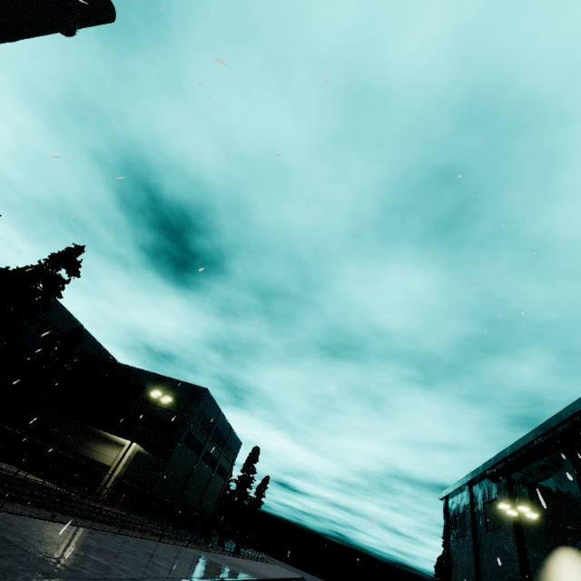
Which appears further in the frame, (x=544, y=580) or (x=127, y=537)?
(x=544, y=580)

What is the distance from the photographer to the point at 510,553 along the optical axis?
26531 mm

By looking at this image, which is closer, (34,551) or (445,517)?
(34,551)

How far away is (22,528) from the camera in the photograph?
28.5 ft

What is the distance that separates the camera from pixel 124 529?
17.0 metres

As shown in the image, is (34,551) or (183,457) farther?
(183,457)

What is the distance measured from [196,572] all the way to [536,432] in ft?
89.0

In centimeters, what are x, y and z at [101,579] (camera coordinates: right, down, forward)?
(-469, 717, 720)

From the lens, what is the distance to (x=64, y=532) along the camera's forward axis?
10469 millimetres

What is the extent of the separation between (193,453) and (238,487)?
116 feet

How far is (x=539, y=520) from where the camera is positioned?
23531mm

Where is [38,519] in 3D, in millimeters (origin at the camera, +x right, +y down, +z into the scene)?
(-9241, 8408, 10656)

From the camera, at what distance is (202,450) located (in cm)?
4338

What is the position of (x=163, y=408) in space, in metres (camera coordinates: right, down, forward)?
(-17.53, 16.28, 40.22)

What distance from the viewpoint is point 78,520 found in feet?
44.9

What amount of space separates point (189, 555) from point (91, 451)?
57.6 ft

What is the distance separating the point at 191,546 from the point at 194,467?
1944 centimetres

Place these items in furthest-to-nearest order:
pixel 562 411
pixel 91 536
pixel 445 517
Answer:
pixel 445 517 → pixel 562 411 → pixel 91 536

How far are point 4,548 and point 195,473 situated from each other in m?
42.6

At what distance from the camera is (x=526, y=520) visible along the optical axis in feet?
82.2

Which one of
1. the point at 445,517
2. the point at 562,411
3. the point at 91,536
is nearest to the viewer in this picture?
the point at 91,536

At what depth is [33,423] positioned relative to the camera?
31891 mm

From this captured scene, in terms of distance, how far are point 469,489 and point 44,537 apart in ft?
144
